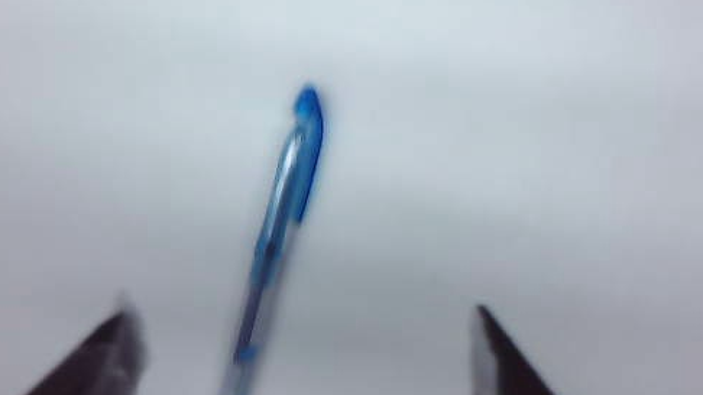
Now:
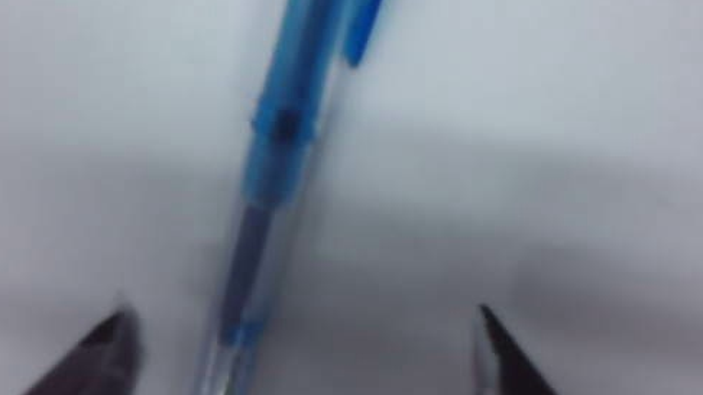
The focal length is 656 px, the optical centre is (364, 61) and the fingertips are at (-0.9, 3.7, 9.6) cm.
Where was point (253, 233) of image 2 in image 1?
[255, 299]
